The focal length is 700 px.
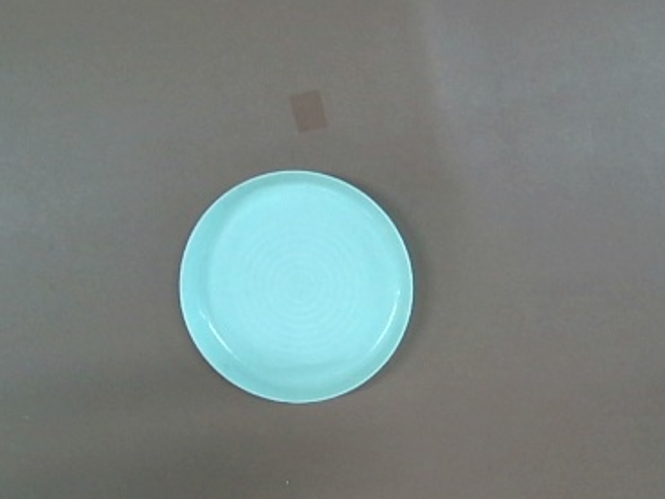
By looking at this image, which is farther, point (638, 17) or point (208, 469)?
point (208, 469)

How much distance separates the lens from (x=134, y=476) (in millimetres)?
593

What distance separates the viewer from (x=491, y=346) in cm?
55.9

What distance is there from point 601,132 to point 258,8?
28.7 cm

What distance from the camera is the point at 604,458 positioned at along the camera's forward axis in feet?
1.81

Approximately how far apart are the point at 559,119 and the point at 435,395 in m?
0.24

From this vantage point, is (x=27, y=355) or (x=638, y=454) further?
(x=27, y=355)

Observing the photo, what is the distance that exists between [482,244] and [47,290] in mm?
354

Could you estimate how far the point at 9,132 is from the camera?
58.9cm

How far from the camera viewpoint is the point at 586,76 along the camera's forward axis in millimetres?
542

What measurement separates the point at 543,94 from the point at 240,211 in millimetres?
258

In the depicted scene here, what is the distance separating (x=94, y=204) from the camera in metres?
0.58

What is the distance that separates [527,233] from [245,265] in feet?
0.75

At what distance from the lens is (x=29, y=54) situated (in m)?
0.58

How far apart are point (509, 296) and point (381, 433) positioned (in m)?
0.15

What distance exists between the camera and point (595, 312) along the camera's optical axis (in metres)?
0.55

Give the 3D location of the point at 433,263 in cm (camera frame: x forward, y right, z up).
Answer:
(56.1, 8.2, -1.2)

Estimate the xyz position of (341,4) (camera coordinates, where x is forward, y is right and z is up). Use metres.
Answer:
(0.559, 0.008, 0.191)

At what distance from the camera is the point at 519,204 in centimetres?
55.1

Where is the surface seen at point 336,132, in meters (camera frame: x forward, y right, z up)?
(0.564, 0.004, 0.092)
